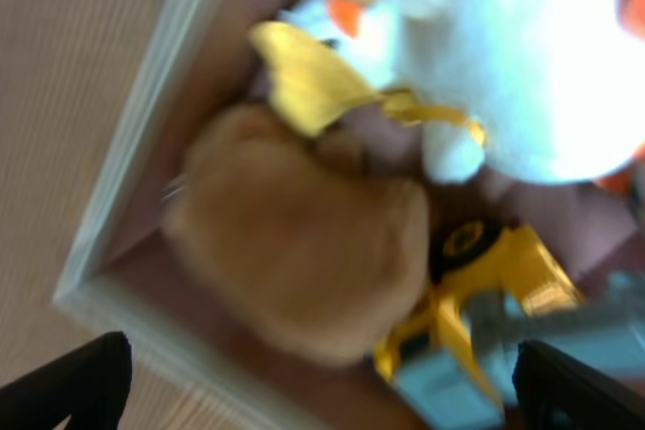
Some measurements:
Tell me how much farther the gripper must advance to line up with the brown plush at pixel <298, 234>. 4.5 centimeters
